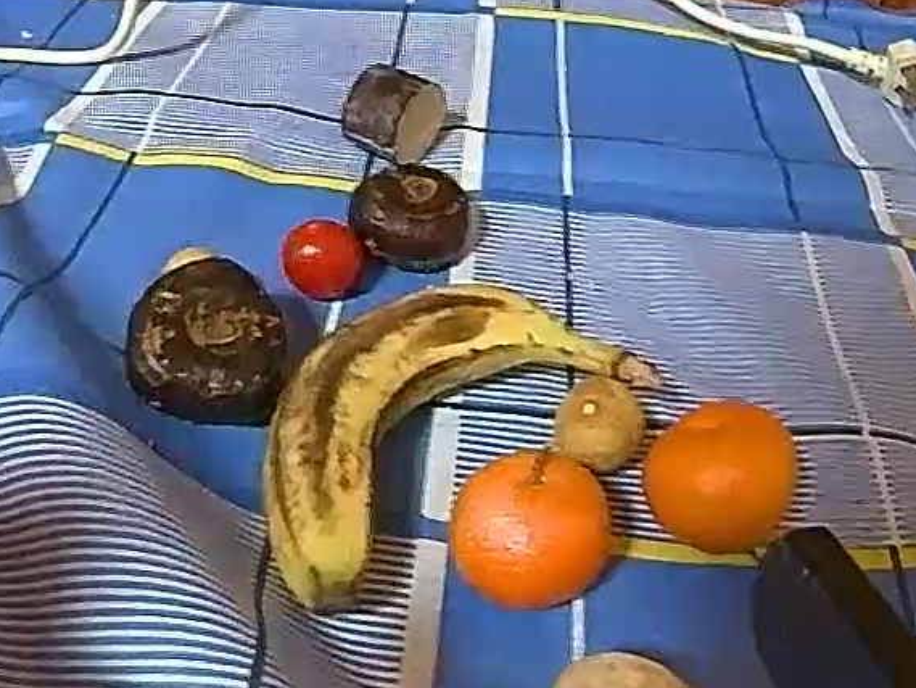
[request] To get the tangerine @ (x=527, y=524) over to the red cherry tomato @ (x=321, y=255), would it have to go right or left in the image?
(A) left (B) right
[reply] A
[request] To get the small tan fruit @ (x=599, y=429) over to the red cherry tomato @ (x=321, y=255), would it have to go right or left in the image?
(A) right (B) left
[reply] B
[request] Would a robot that picked up the red cherry tomato @ (x=321, y=255) and carried it to the tangerine need to move it farther from the camera or closer to the camera?
(A) closer (B) farther
[reply] A
[request] Please say whether the tangerine is too wide for gripper fingers that open to 0.088 m.
(A) No (B) Yes
[reply] A
